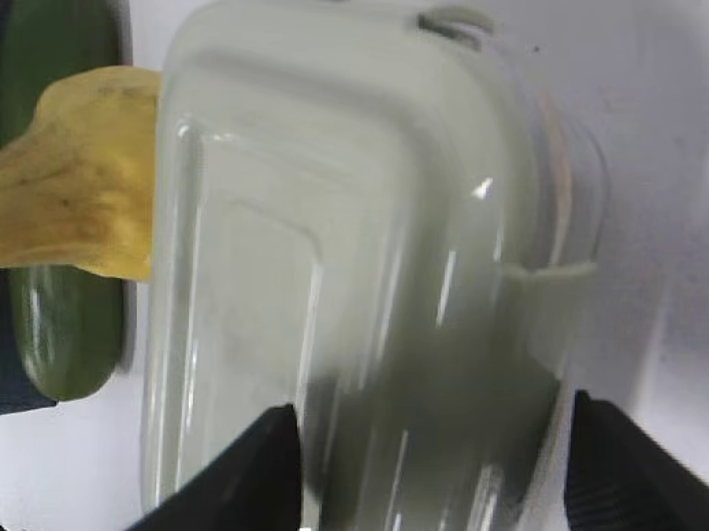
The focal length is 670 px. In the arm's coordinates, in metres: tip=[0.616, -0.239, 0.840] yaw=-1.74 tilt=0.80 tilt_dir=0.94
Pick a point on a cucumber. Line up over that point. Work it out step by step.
Cucumber: pixel (69, 311)
Where the gripper would land: (434, 444)
Offset right in the picture ≈ -0.223 m
Offset up in the picture ≈ 0.006 m
Picture right, in the arm's axes = (cos(yaw), sin(yaw)) = (cos(-1.74), sin(-1.74)) = (-0.168, -0.986)
Picture up, in the arm's axes = (-sin(yaw), cos(yaw)) = (0.986, -0.168)
Move = offset right * picture right + offset up * picture up = -0.223 * (-0.168, -0.986) + 0.006 * (0.986, -0.168) = (0.043, 0.219) m
Target = tip + move = (0.616, -0.239) + (0.043, 0.219) = (0.659, -0.020) m
Length of the move = sqrt(0.043^2 + 0.219^2) = 0.223 m
Lined up to begin with (within 0.02 m)? 0.223 >= 0.02, so no
